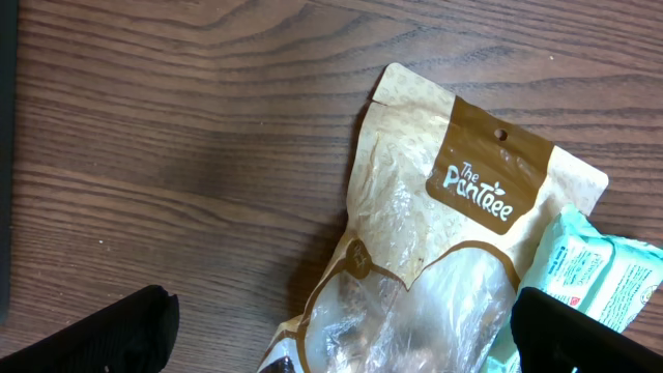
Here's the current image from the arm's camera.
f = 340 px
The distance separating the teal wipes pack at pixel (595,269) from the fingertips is 0.167 m.
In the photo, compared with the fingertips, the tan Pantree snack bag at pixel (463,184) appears higher.
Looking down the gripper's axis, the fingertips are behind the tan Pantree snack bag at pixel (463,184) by 0.094 m.
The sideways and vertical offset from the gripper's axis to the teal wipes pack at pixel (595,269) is 0.143 m to the right and 0.047 m down.
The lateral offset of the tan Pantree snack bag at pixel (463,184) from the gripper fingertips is 0.071 m to the right.
